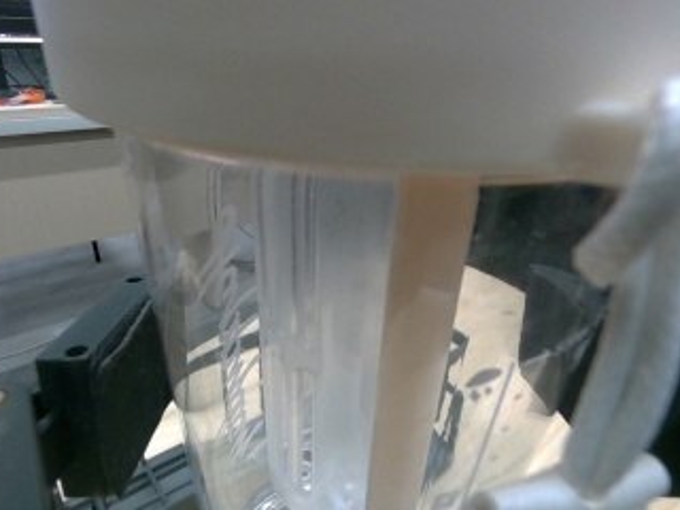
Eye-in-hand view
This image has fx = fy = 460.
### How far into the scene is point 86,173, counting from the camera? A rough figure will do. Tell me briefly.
The camera is 1.4 metres from point 86,173.

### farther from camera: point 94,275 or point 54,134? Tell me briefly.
I think point 94,275.

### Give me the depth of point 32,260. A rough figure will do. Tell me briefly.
Roughly 2.0 metres from the viewpoint.

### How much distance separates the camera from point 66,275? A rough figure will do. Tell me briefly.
That's 1.9 metres.

